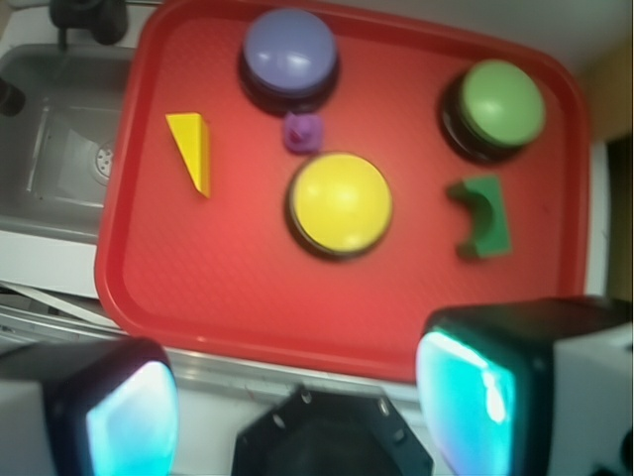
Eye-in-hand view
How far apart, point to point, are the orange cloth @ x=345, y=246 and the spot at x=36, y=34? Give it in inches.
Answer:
No orange cloth in this image
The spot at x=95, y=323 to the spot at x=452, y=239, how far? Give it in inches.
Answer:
12.2 in
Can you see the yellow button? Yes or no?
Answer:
Yes
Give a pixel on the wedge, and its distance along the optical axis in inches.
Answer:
x=193, y=149, 9.5 in
